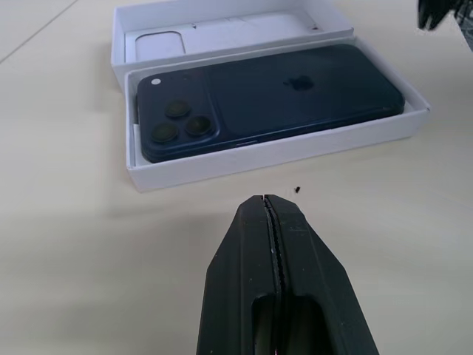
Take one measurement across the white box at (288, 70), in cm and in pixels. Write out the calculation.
Physical size ≈ 17.5 cm
Opposite edges: (125, 100), (377, 54)
Size in pixels = √((377 − 125)² + (100 − 54)²) = 256 px
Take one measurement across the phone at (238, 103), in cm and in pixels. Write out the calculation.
Physical size ≈ 15.6 cm
Opposite edges: (139, 121), (384, 77)
Size in pixels = √((384 − 139)² + (121 − 77)²) = 249 px
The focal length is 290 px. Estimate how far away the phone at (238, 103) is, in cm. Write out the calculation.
Depth = focal length × physical size / size in pixels = 290 × 15.6 / 249 = 18.2 cm
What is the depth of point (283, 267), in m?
0.063
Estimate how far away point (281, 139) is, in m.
0.154
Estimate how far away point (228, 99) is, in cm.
17.9
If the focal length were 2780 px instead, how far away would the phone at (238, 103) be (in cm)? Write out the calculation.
Depth = focal length × physical size / size in pixels = 2780 × 15.6 / 249 = 174.2 cm
